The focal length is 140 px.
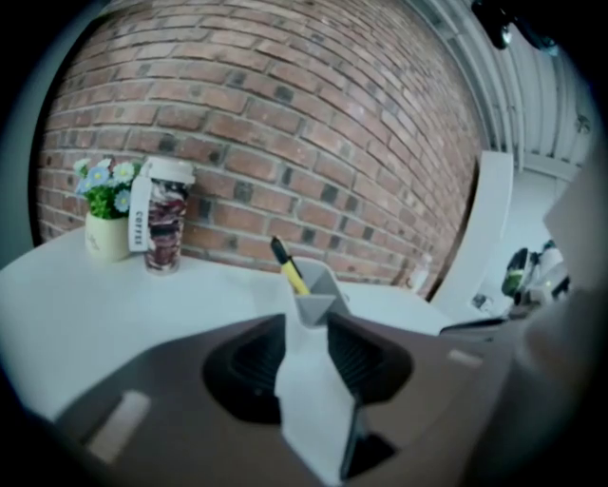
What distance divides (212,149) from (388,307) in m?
0.583

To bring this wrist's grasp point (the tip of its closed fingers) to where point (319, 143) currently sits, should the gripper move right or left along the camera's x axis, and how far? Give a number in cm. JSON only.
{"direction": "right", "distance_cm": 2.6}

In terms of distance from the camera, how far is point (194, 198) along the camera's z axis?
0.794 ft

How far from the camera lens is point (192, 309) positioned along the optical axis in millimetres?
165

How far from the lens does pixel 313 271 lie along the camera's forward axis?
0.859 ft

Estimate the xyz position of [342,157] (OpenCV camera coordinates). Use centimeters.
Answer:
(9.3, -21.5, 31.3)

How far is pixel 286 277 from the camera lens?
199 mm

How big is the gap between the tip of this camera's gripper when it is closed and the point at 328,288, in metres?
0.140

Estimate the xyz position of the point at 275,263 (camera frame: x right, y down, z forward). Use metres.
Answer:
(-0.073, 0.049, 0.358)

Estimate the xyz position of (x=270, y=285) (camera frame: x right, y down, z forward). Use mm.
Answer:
(-73, 87, 295)

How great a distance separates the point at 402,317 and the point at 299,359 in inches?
13.45

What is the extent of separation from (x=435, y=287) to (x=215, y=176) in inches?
58.24

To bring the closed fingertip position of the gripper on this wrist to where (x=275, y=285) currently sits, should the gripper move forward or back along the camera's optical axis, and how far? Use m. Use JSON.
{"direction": "forward", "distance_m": 0.190}

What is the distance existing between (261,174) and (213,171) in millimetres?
99

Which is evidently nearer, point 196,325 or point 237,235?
point 196,325

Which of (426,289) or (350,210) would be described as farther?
(426,289)

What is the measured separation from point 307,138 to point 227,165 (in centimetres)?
17.8

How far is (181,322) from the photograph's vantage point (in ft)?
0.456

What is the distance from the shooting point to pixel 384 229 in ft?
1.465

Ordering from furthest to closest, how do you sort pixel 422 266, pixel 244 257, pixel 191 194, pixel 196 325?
pixel 422 266
pixel 244 257
pixel 191 194
pixel 196 325

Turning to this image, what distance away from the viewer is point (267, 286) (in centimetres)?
28.8

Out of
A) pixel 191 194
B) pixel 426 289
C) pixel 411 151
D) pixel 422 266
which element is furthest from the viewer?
pixel 426 289

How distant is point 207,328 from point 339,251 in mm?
360

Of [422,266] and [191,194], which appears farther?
[422,266]

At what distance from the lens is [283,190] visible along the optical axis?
300 millimetres

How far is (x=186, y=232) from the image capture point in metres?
0.258

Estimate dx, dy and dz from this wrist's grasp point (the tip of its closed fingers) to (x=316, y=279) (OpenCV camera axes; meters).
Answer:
(0.015, 0.012, 0.158)
